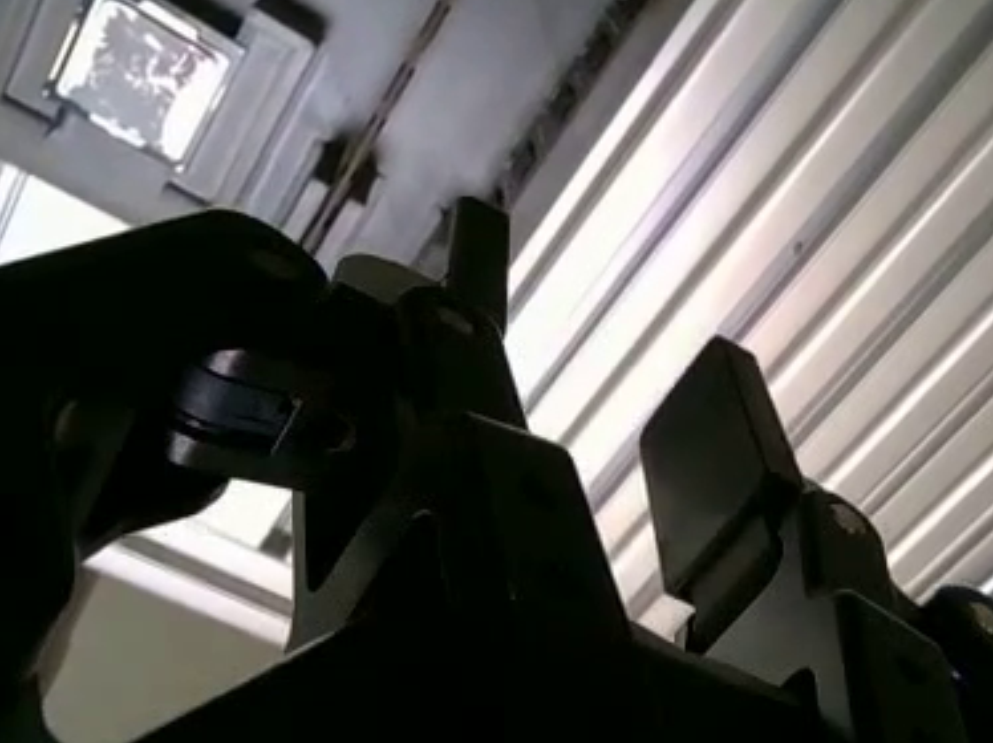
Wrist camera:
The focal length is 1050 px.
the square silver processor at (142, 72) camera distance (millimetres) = 250
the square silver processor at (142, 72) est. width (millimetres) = 37
